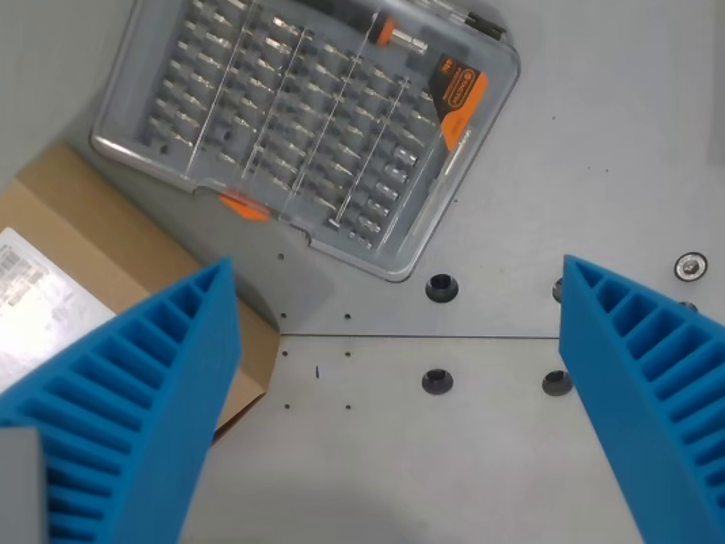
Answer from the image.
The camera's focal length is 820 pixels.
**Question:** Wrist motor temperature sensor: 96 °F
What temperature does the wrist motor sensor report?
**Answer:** 96 °F

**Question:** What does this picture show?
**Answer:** A clear case of small driver bits and a brown cardboard box with a white label lie on a pale grey surface with holes in it, seen between two blue ribbed gripper fingers.

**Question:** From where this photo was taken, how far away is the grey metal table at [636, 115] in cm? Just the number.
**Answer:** 40.8

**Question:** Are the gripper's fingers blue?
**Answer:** Yes, they are blue.

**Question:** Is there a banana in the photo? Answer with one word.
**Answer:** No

